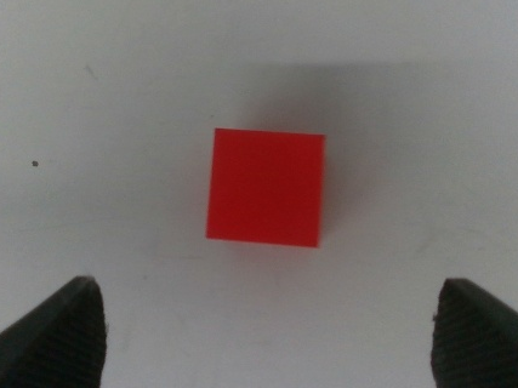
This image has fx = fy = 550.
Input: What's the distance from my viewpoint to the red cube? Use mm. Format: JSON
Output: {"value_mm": 239}
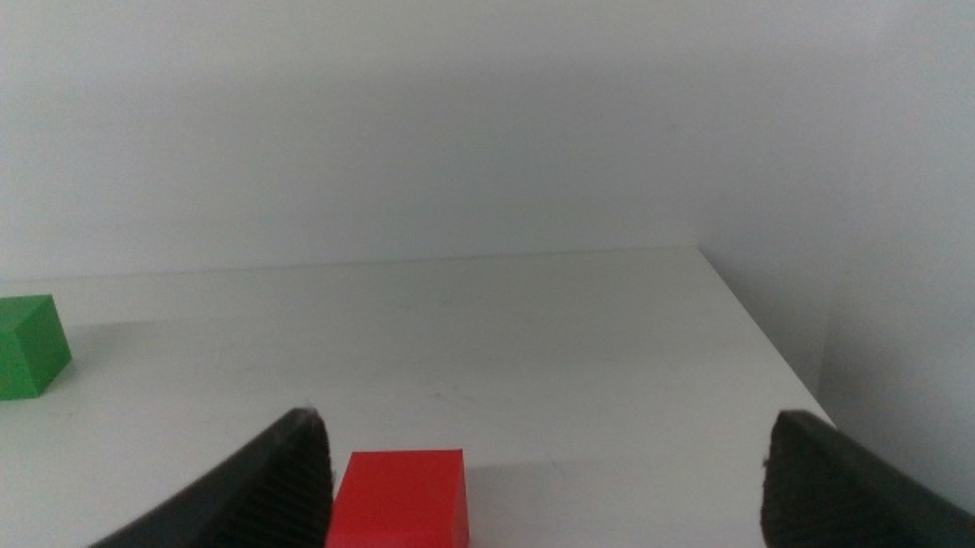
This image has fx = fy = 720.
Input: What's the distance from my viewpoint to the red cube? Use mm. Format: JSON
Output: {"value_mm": 299}
